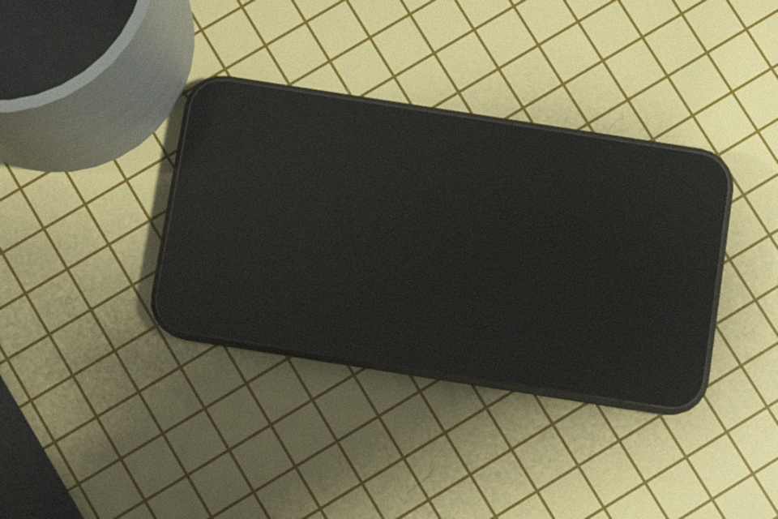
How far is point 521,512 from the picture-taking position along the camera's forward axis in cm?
44.8

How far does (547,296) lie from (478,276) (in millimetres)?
20

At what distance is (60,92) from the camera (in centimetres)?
38.6

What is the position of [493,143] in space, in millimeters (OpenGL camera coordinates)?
(30, 33, -454)

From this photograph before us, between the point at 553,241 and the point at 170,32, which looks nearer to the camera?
the point at 170,32

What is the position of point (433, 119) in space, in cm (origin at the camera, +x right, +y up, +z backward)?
(1.3, 4.0, -45.5)

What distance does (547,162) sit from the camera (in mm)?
453

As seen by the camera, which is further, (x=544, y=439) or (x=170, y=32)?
(x=544, y=439)

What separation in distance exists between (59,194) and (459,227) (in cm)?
11.6

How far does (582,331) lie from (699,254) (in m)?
0.040

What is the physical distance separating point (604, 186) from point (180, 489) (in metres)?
0.147

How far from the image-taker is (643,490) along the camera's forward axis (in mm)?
449

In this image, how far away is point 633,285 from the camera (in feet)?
1.473

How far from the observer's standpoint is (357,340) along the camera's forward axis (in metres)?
0.446

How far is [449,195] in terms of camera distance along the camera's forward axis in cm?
45.2

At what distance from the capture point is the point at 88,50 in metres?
0.462
